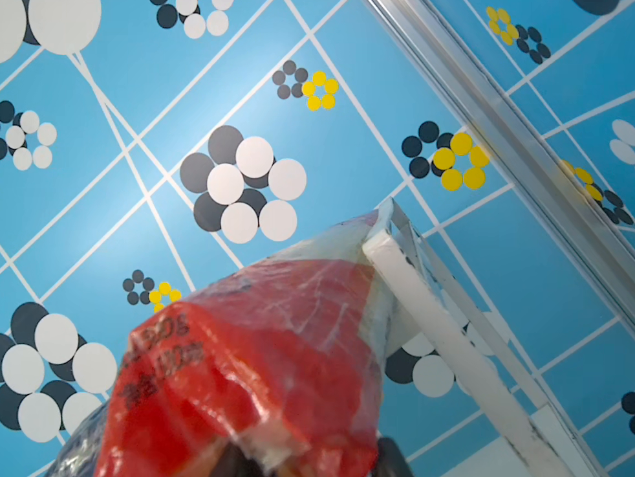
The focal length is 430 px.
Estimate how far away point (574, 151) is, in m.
0.359
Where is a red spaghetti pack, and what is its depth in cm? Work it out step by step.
Position in the image: (253, 366)
Edges: (114, 389), (376, 438)
Size in pixels = √((376 - 114)² + (438 - 389)²) = 267 px
True size ≈ 5.3 cm
Depth = focal length × true size / size in pixels = 430 × 5.3 / 267 = 8.5 cm
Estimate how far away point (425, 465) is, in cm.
45.1
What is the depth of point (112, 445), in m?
0.084
